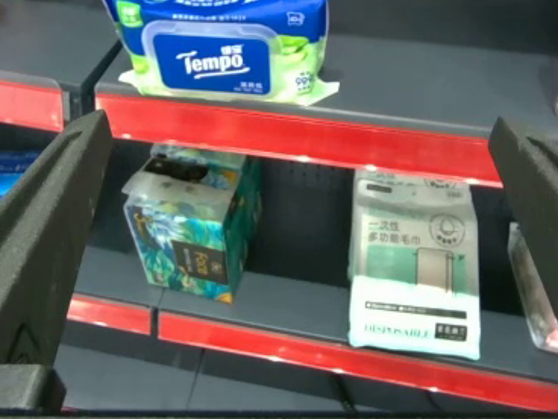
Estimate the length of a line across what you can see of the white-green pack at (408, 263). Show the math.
Real size ≈ 17.3 cm
Opposite edges: (349, 260), (476, 268)
Apparent size = √((476 − 349)² + (268 − 260)²) = 127 px
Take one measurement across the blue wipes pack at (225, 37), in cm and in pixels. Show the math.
Real size ≈ 16.4 cm
Opposite edges: (120, 35), (325, 40)
Apparent size = √((325 − 120)² + (40 − 35)²) = 205 px
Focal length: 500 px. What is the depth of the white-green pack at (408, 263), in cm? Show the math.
Distance from the camera = focal length × real size ÷ apparent size = 500 × 17.3 ÷ 127 = 68.1 cm
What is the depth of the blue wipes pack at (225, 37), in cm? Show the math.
Distance from the camera = focal length × real size ÷ apparent size = 500 × 16.4 ÷ 205 = 40.0 cm
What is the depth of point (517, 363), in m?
0.675
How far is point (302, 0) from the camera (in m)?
0.372
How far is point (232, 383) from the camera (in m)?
1.017
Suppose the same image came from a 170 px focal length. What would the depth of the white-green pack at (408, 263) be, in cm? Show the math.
Distance from the camera = focal length × real size ÷ apparent size = 170 × 17.3 ÷ 127 = 23.2 cm
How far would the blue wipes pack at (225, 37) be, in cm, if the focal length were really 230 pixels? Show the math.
Distance from the camera = focal length × real size ÷ apparent size = 230 × 16.4 ÷ 205 = 18.4 cm
